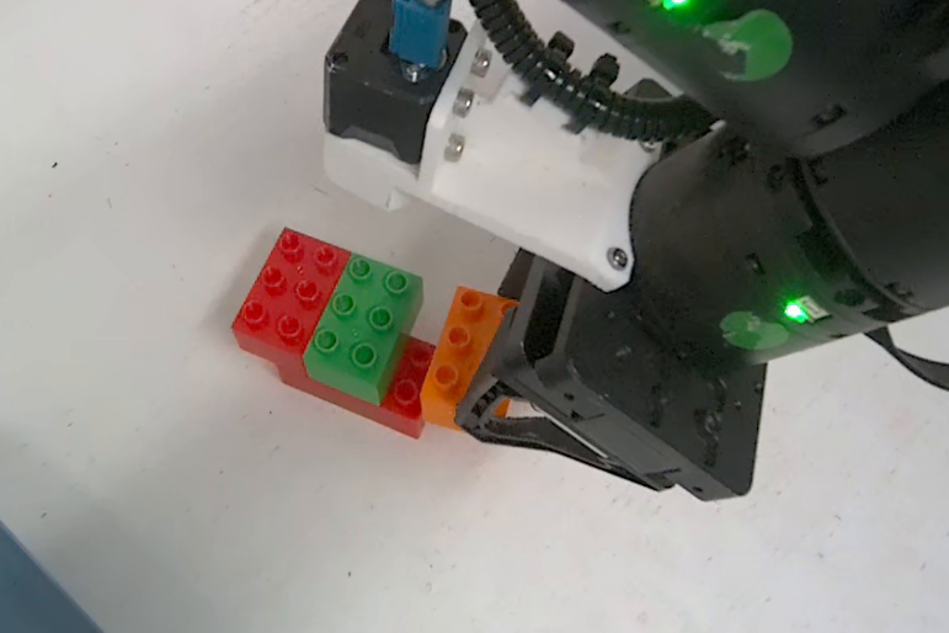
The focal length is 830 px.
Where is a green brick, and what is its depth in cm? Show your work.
Location: (377, 296)
Endpoints: (338, 389), (390, 266)
Size in the image = sqrt((390 - 338)**2 + (389 - 266)**2) = 134 px
Real size ~ 5.0 cm
Depth = focal length * real size / size in the image = 830 * 5.0 / 134 = 31.0 cm
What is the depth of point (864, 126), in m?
0.141
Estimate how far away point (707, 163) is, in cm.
19.2
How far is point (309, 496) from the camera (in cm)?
33.1
